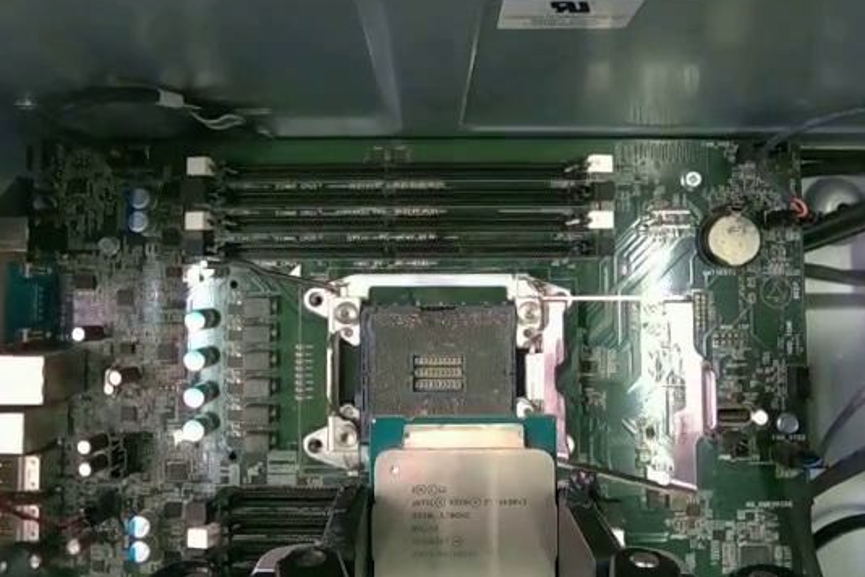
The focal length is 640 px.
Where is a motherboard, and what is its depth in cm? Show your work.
Position in the image: (263, 297)
Edge pixels: (85, 377), (803, 342)
Size in the image = sqrt((803 - 85)**2 + (377 - 342)**2) = 719 px
Real size ~ 28.3 cm
Depth = focal length * real size / size in the image = 640 * 28.3 / 719 = 25.2 cm
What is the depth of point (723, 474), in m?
0.248
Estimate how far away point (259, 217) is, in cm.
25.2
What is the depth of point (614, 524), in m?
0.245
